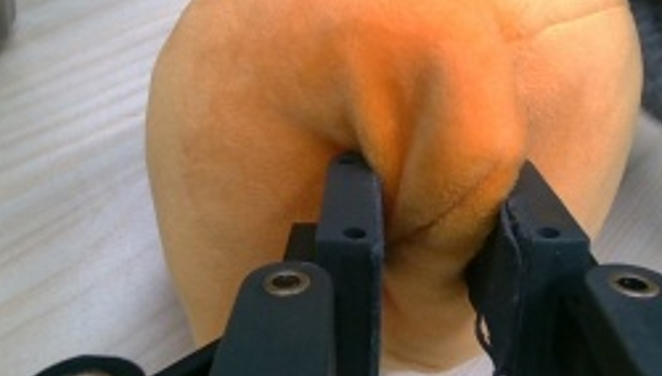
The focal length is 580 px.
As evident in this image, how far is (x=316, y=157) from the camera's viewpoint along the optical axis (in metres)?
0.099

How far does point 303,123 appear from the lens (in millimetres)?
96

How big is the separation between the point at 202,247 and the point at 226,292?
0.012 meters

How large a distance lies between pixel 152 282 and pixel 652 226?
207mm

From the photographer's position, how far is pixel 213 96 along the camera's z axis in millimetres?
99

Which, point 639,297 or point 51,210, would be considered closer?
point 639,297

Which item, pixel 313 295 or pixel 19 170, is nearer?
pixel 313 295

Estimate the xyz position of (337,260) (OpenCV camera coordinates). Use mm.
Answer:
(1, 10, 77)

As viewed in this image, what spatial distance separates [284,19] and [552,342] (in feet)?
0.205

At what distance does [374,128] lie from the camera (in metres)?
0.090

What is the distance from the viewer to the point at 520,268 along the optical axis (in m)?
0.075

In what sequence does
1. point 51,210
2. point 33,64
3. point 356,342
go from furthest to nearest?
point 33,64 → point 51,210 → point 356,342

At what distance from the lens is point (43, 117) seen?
0.660ft

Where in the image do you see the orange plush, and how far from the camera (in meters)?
[398, 75], 0.086 meters

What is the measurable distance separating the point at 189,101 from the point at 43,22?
0.517 feet

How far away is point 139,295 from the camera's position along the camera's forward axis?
0.576ft

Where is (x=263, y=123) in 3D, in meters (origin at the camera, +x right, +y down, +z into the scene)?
(-0.011, -0.011, 0.098)

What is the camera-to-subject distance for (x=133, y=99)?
0.704 feet
